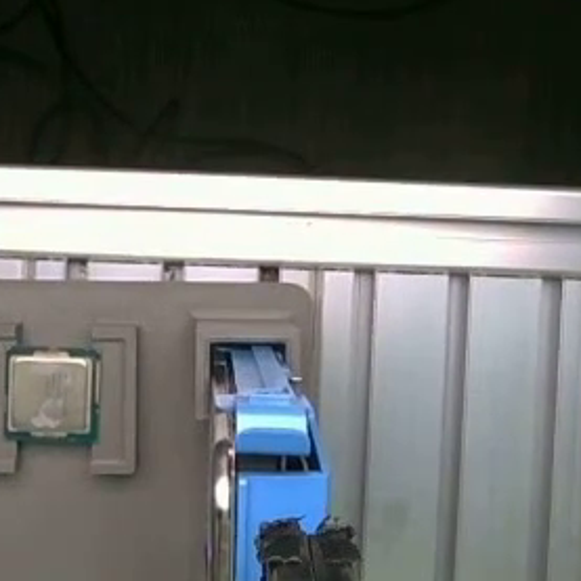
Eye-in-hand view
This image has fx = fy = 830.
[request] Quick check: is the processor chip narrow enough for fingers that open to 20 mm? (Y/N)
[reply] N.
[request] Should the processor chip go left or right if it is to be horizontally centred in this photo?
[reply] right
